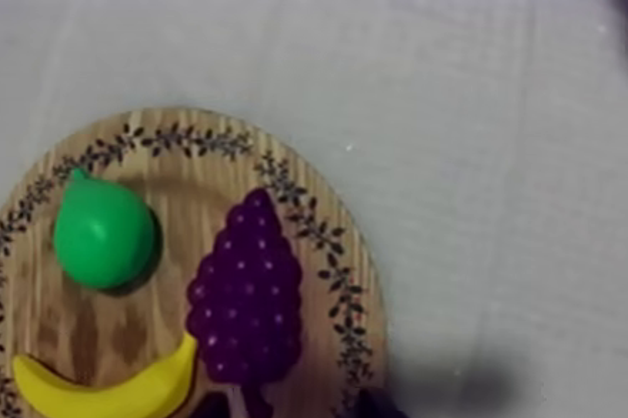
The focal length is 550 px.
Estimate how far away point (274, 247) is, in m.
0.338
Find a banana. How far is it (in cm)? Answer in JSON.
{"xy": [124, 407], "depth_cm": 35.6}
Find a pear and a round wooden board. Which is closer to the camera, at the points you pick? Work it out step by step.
Pear: pixel (104, 233), depth ≈ 33.4 cm
Round wooden board: pixel (191, 157), depth ≈ 37.8 cm
Depths: 33.4 < 37.8
Closer: pear
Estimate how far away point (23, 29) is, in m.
0.431
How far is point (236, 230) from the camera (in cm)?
34.1
